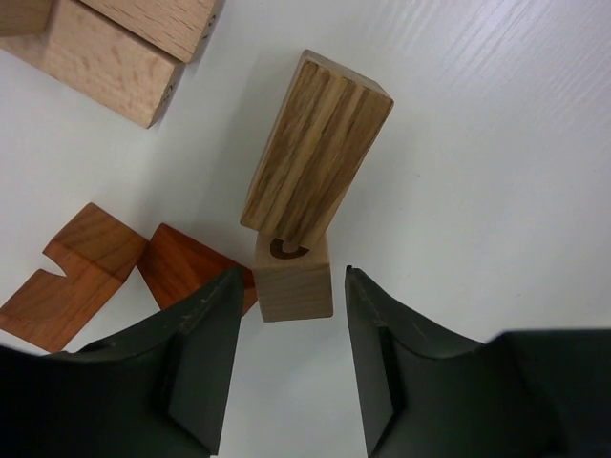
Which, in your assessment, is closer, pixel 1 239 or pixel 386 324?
pixel 386 324

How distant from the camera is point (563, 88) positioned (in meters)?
0.137

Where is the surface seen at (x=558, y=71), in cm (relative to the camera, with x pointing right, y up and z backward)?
(9.0, 5.7, -13.3)

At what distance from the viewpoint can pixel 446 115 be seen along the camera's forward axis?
14.1 cm

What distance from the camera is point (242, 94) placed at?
13.6cm

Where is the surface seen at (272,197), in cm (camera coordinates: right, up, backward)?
(-1.2, 1.1, -12.7)

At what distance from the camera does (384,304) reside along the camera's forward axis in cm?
10.1

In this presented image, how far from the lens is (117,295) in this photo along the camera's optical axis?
0.186 m

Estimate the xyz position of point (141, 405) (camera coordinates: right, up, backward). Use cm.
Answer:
(-2.7, -2.9, -6.1)

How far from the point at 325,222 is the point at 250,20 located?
0.072 m

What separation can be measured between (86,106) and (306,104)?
0.284 ft

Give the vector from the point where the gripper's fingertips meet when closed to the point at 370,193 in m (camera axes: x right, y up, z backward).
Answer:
(0.033, 0.034, -0.009)

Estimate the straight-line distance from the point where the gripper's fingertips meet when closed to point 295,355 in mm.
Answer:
81

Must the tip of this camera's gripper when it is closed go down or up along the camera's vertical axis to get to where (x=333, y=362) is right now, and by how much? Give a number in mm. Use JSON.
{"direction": "down", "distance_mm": 58}

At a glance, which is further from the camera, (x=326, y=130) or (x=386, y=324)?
(x=326, y=130)

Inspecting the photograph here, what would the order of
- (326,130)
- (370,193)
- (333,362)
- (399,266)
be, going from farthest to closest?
(333,362)
(399,266)
(370,193)
(326,130)

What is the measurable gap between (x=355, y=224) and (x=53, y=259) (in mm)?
120

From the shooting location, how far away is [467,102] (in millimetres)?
139

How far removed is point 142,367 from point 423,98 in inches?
4.95

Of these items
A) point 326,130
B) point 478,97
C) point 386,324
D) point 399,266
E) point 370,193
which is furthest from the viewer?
point 399,266

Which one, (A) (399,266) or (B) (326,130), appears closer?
(B) (326,130)

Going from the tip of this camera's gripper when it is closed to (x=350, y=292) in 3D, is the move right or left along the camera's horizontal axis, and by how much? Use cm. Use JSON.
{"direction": "right", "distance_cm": 2.1}

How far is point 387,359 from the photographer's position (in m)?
0.072

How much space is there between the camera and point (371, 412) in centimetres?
9.1

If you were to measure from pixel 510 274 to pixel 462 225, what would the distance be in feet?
0.134

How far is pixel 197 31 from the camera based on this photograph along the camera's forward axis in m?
0.114

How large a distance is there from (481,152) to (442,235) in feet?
0.132
